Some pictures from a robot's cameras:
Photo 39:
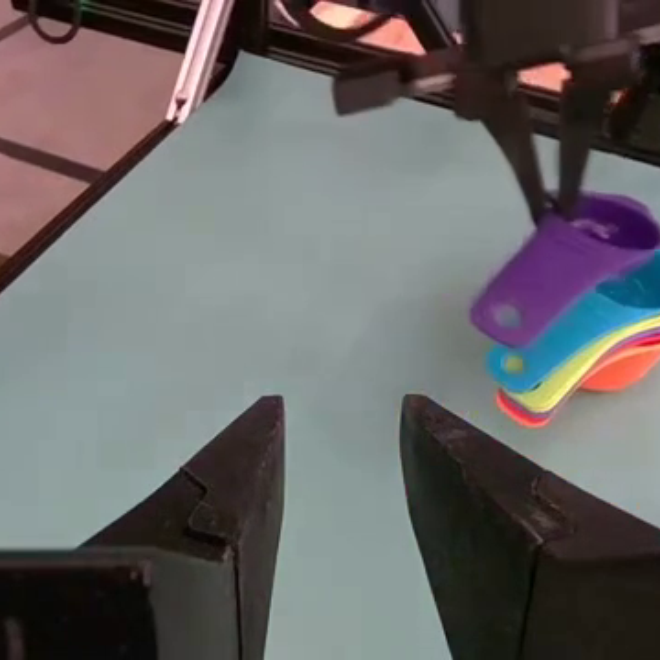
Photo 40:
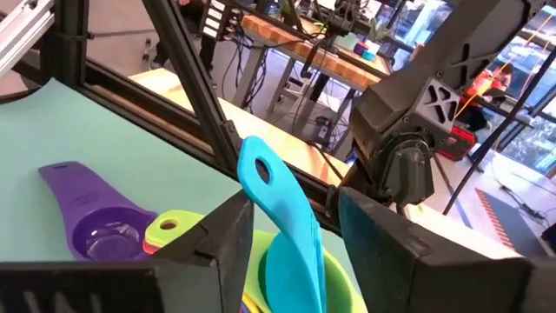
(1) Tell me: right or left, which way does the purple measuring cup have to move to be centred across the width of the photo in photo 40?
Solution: Right
